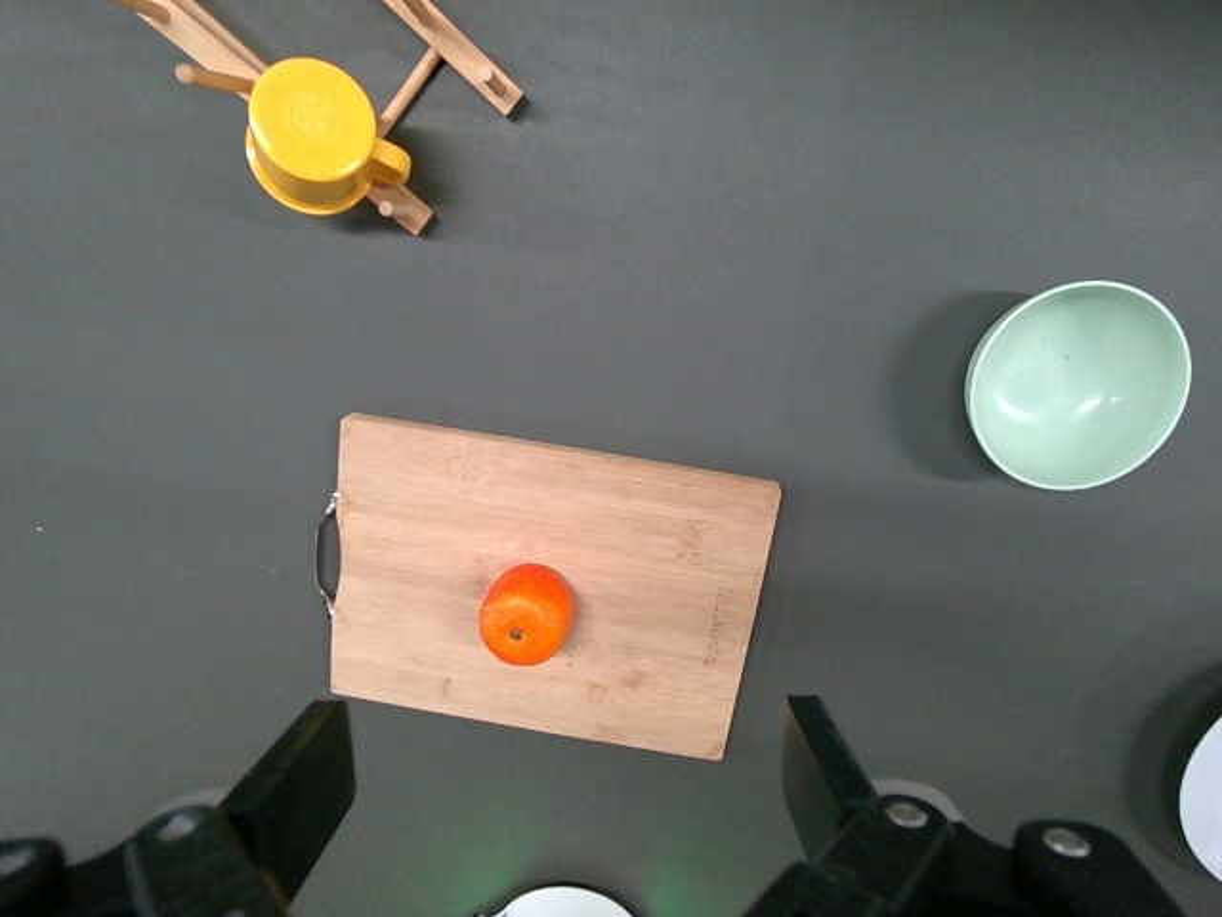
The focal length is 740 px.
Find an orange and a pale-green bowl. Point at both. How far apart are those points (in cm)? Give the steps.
Orange: pixel (524, 616), depth ≈ 52.3 cm
Pale-green bowl: pixel (1074, 383), depth ≈ 51.1 cm
Difference across the image ≈ 41.7 cm
Depth difference = 52.3 - 51.1 = 1.2 cm
Total distance = √(difference across the image² + depth difference²) = √(41.7² + 1.2²) = 41.7 cm
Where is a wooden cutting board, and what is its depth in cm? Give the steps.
Location: (629, 574)
Opposite edges: (340, 554), (752, 623)
Span in pixels = √((752 - 340)² + (623 - 554)²) = 418 px
True span ≈ 32.9 cm
Distance from the camera = focal length × true span / span in pixels = 740 × 32.9 / 418 = 58.2 cm
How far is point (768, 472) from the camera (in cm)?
55.2
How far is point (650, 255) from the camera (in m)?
0.519
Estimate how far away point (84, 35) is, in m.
0.508
